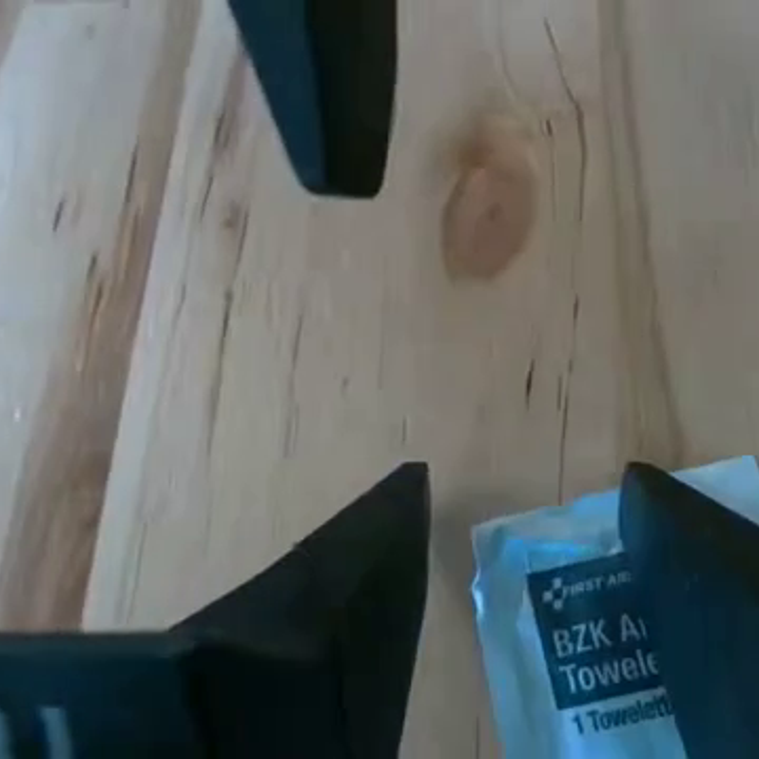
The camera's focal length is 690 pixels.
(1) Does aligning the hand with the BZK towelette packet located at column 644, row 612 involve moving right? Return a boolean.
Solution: True
